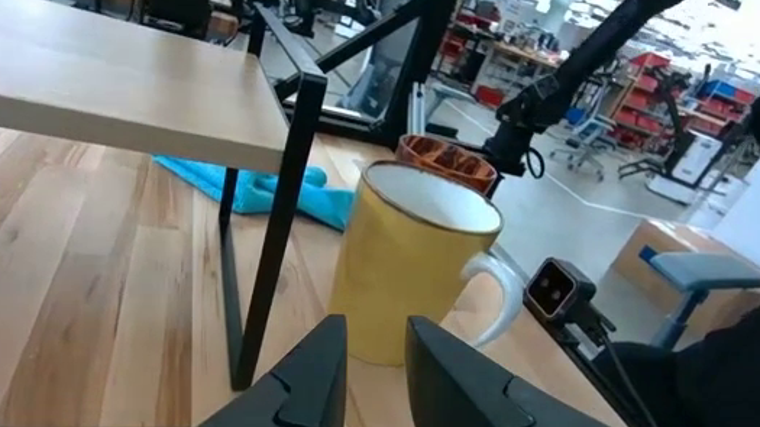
the mug located at (410,268) distance from fingertips ... 172 mm.
